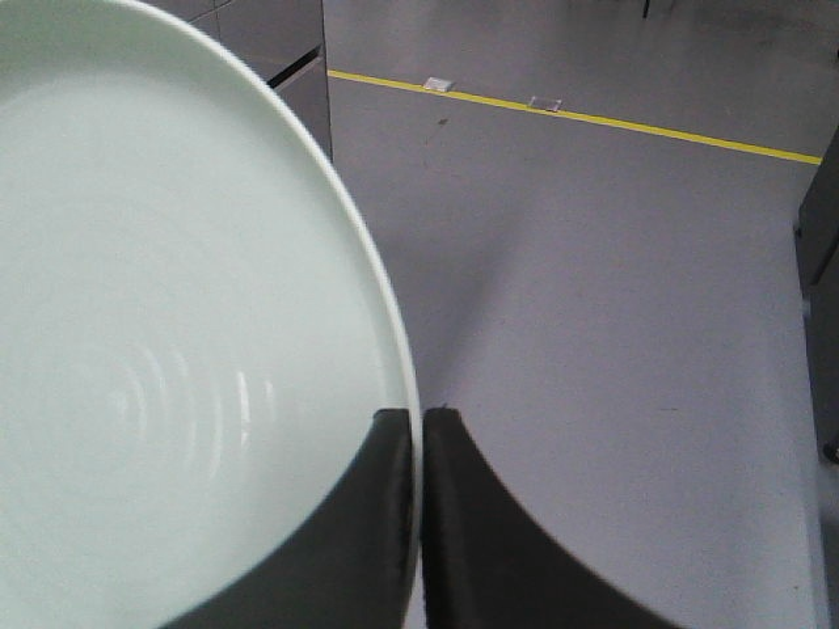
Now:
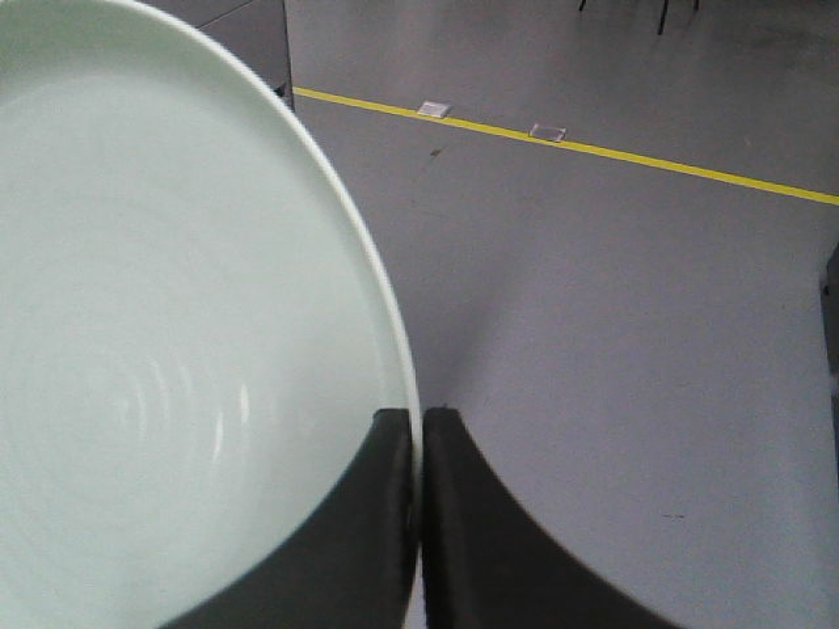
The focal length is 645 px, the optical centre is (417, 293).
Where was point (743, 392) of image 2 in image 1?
[727, 316]
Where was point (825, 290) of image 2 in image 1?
[798, 232]
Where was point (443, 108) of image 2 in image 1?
[447, 83]
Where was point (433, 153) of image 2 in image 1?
[440, 123]
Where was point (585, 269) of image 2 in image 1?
[584, 219]
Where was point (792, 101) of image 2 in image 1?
[769, 75]
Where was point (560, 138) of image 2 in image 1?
[557, 108]
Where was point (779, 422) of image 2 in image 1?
[758, 340]
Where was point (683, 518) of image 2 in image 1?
[676, 413]
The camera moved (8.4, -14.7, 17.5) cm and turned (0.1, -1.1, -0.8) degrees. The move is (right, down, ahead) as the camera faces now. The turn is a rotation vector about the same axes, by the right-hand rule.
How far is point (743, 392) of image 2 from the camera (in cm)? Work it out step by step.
Match in image 1: (727, 316)
Lens distortion: small
Without the rotation = (727, 316) rotated by (-0.1, 1.1, 0.8) degrees = (742, 322)
Shift in y = 322 - 392 = -70 px
Pixels from centre = 322 - 293 = 29 px
Depth = (focal length * move down - pixels from centre * move ahead) / shift = (645 * (-14.7) - 29 * 17.5) / (-70) = (-9481.5 - 507.5) / (-70) = -9989 / (-70) = 142.7 cm
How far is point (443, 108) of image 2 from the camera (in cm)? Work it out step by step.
Match in image 1: (447, 83)
Lens distortion: small
Without the rotation = (447, 83) rotated by (-0.1, 1.1, 0.8) degrees = (462, 85)
Shift in y = 85 - 108 = -23 px
Pixels from centre = 85 - 293 = -208 px
Depth = (focal length * move down - pixels from centre * move ahead) / shift = (645 * (-14.7) - (-208) * 17.5) / (-23) = (-9481.5 - (-3640)) / (-23) = -5841.5 / (-23) = 254.0 cm
